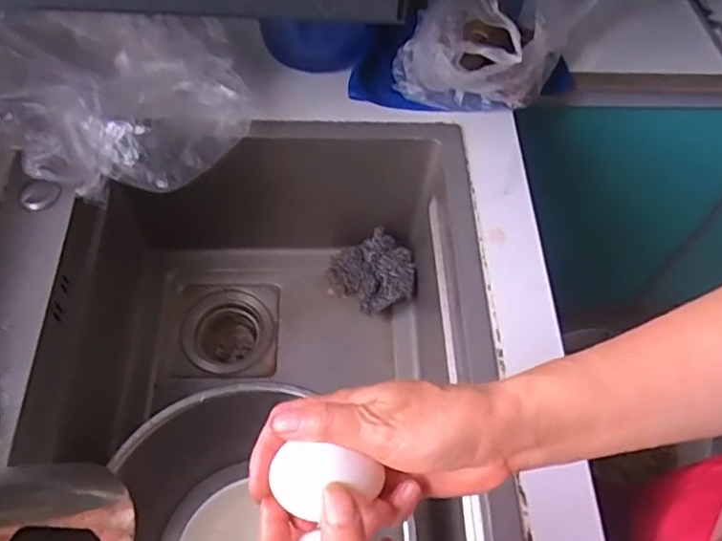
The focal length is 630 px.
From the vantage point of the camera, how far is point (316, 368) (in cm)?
74.8

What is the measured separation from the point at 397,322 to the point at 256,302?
0.183 m

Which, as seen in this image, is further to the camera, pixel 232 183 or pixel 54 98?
pixel 232 183

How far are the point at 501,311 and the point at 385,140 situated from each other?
0.758 feet

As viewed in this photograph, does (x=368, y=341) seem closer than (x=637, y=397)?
No

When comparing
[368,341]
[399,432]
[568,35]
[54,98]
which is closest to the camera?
[399,432]

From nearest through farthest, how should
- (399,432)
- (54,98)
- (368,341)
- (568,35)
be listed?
(399,432)
(54,98)
(568,35)
(368,341)

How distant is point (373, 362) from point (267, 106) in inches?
12.45

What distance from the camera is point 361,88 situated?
69.8cm

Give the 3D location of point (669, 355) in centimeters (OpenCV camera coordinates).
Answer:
(15.1, 4.1, 30.6)

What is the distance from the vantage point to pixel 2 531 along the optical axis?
207 mm

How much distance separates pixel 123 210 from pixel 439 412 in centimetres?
57.0

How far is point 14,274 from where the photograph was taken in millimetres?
580

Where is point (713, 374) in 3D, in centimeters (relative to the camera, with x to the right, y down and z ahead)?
(17.4, 5.1, 30.8)

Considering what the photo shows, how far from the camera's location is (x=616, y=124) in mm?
901

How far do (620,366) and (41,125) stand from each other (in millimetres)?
547

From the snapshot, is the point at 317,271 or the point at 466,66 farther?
the point at 317,271

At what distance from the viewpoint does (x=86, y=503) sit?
24.3 centimetres

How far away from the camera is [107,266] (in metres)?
0.765

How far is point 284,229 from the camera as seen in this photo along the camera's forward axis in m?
0.798

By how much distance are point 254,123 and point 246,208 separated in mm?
128

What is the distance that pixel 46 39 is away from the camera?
555 millimetres

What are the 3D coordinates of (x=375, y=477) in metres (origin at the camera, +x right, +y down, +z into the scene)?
(0.007, 0.101, 0.309)
